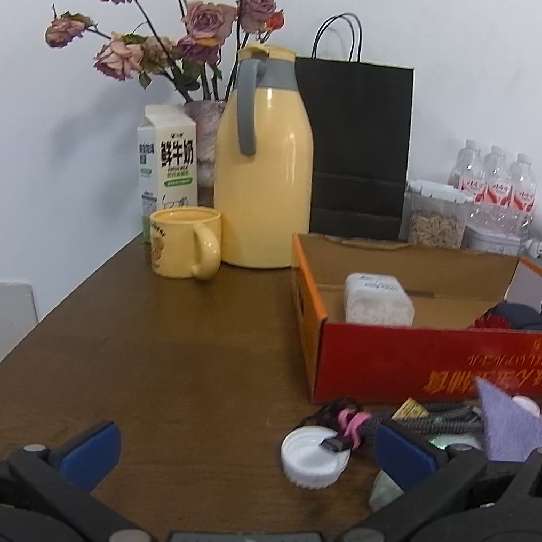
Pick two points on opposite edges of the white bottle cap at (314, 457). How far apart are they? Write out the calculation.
Physical size ≈ 4.0 cm
Edge pixels: (281, 457), (349, 457)
Size in the image = 349 - 281 = 68 px
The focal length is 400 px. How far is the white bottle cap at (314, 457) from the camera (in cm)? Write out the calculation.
Distance = focal length · physical size / size in the image = 400 · 4.0 / 68 = 23.5 cm
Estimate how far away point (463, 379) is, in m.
0.280
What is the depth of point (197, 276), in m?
0.496
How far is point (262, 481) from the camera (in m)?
0.231
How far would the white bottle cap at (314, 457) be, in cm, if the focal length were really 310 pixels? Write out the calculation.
Distance = focal length · physical size / size in the image = 310 · 4.0 / 68 = 18.2 cm
